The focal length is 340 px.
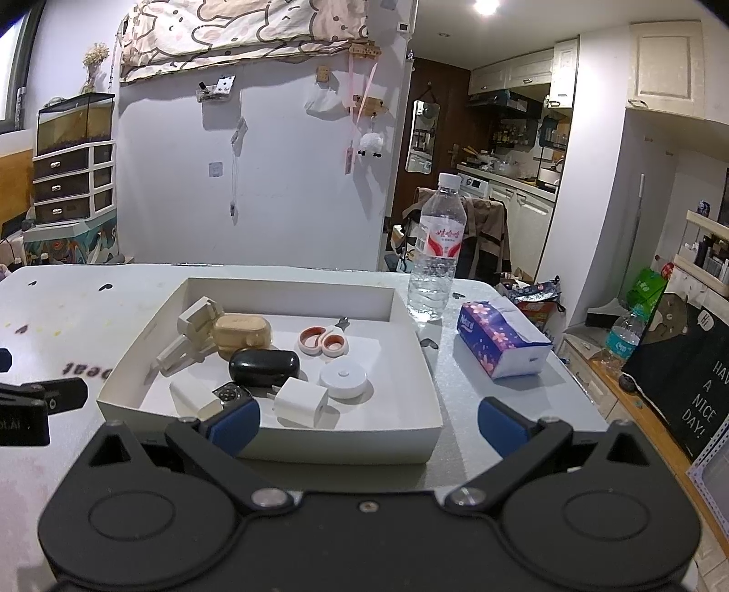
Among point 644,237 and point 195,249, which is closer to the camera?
point 195,249

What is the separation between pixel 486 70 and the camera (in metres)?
2.379

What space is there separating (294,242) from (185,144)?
59.3cm

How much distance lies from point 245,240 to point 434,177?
2.455 meters

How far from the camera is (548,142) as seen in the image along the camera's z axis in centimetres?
174.1

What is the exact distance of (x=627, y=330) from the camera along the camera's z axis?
47.38 inches

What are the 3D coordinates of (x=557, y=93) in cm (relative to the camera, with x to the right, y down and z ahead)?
(113.1, -135.6, 150.7)

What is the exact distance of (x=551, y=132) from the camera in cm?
176.0

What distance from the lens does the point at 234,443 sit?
0.328ft

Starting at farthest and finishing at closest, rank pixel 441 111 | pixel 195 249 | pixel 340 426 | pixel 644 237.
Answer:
pixel 441 111 → pixel 644 237 → pixel 195 249 → pixel 340 426

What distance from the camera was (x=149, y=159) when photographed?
1.004 metres

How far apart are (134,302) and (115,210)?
977mm

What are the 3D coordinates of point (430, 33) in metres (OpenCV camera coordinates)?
(0.453, -2.182, 1.921)

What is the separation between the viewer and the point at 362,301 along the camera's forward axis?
0.493 meters

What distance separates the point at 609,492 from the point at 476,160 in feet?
10.766

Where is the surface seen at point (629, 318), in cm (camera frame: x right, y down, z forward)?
(117.4, 1.3, 121.9)

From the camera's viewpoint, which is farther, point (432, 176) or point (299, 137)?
point (432, 176)

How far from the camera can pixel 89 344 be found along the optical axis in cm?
35.0

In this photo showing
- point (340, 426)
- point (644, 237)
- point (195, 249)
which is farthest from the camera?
point (644, 237)

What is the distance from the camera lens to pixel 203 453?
0.064 metres

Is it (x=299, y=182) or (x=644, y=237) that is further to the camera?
(x=644, y=237)

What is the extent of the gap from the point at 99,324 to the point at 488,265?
1.330 meters

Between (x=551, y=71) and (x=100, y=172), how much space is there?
2552 mm
